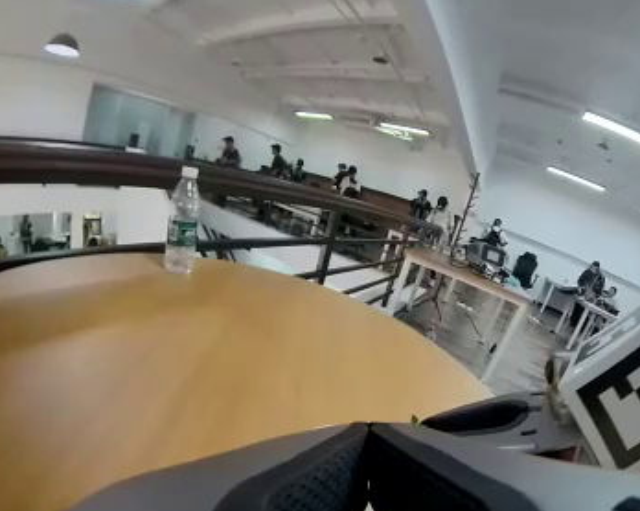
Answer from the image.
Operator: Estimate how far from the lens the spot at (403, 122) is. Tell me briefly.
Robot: 5.38 metres.
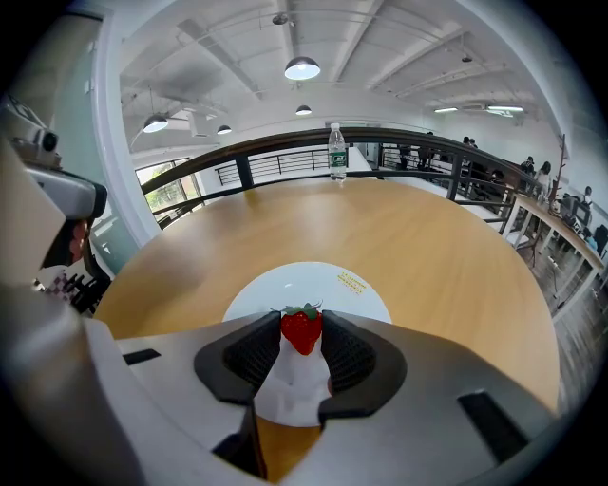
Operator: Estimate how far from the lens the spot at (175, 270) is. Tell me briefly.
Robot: 0.21 metres.
